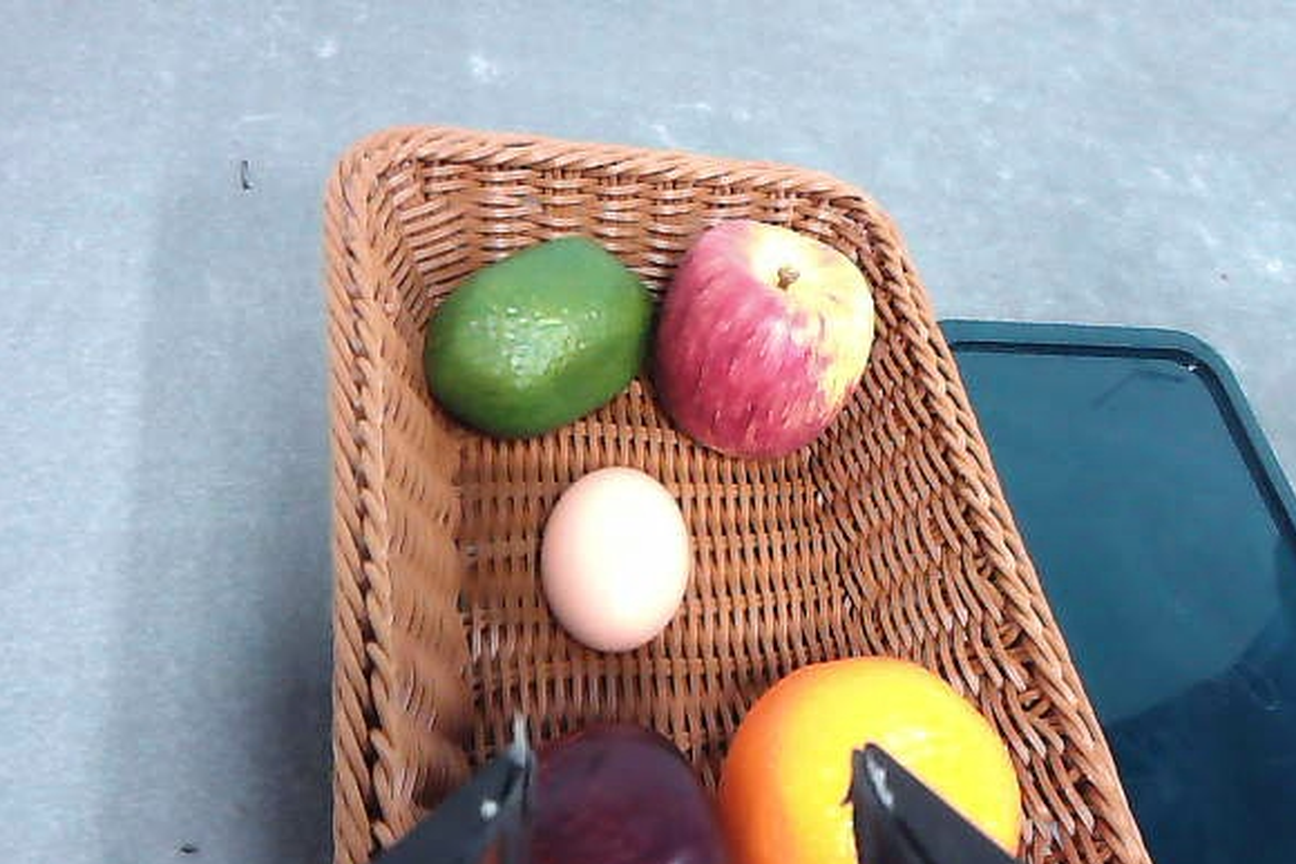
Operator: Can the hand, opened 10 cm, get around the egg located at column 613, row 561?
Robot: yes
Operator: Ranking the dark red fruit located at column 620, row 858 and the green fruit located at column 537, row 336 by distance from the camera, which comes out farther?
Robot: green fruit
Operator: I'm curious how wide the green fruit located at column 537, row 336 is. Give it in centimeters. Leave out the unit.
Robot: 5.3
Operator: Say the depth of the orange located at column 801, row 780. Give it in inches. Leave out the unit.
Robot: 9.7
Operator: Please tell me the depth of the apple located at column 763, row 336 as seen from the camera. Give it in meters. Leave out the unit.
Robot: 0.309
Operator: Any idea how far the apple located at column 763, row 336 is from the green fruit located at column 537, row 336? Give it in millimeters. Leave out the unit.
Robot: 68
